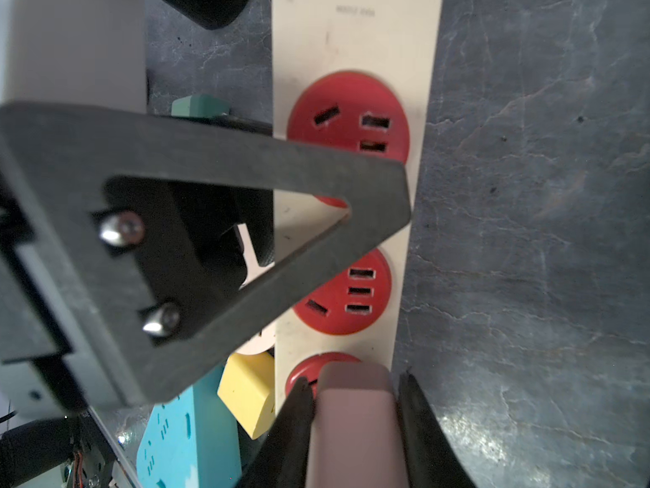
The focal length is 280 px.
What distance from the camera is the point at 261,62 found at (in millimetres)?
226

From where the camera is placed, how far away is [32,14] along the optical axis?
0.232 ft

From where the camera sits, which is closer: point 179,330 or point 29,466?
point 179,330

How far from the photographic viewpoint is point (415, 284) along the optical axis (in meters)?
0.160

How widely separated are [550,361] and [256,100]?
250 mm

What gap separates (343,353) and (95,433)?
18.34 inches

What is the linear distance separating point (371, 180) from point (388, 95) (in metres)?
0.021

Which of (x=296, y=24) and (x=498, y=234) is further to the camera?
(x=498, y=234)

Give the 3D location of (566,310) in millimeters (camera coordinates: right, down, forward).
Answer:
(111, 29, 119)

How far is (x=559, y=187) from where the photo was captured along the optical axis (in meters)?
0.119

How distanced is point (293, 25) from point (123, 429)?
45.7 cm

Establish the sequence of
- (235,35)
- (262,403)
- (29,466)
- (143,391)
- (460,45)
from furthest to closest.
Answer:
(29,466) → (235,35) → (262,403) → (460,45) → (143,391)

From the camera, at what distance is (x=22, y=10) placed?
0.069m

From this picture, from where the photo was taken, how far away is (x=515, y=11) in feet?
0.415

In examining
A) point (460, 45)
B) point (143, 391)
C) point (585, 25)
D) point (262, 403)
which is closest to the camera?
point (143, 391)

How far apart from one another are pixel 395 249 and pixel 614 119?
0.381 feet

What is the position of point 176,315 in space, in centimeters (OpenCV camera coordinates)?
(-3.3, 1.5, 6.8)

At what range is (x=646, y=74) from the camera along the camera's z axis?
10.1cm

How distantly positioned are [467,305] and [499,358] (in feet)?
0.091

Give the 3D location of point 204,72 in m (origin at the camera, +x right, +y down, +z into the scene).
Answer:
(-0.110, -0.148, 0.267)

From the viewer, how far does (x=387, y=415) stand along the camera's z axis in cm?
7.7

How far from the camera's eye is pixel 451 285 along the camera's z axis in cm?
14.8

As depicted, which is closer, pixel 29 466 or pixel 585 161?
pixel 585 161
